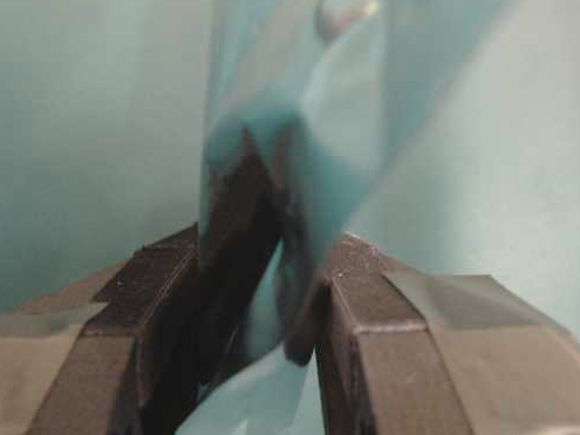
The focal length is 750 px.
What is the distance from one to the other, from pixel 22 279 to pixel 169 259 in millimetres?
70

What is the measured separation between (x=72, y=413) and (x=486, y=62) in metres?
0.18

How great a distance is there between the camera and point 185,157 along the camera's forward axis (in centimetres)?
19.0

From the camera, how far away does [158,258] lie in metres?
0.12

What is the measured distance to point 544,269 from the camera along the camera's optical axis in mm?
183

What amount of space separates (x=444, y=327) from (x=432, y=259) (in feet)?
0.34

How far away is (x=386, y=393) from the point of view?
0.238 feet

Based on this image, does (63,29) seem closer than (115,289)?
No

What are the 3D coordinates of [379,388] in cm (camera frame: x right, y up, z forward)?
(0.9, -1.7, 7.3)

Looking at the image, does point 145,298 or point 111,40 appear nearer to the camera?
point 145,298

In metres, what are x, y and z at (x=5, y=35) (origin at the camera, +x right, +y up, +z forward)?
(-0.080, 0.051, 0.208)

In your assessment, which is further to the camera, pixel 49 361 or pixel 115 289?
pixel 115 289

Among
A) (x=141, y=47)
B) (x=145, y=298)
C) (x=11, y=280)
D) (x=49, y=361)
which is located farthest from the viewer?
(x=141, y=47)

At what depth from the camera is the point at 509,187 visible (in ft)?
0.64

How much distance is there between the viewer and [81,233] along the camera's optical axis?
0.579ft

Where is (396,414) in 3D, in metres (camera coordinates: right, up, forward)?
(0.010, -0.018, 0.069)

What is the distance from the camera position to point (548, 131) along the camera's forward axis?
20.5 centimetres

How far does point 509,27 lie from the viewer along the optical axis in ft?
0.74

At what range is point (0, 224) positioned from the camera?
0.580ft

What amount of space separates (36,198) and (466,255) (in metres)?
0.11

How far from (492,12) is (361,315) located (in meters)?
0.17

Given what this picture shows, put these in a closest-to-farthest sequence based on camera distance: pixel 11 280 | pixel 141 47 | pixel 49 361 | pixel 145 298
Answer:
pixel 49 361
pixel 145 298
pixel 11 280
pixel 141 47

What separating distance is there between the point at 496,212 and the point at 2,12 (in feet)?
0.49
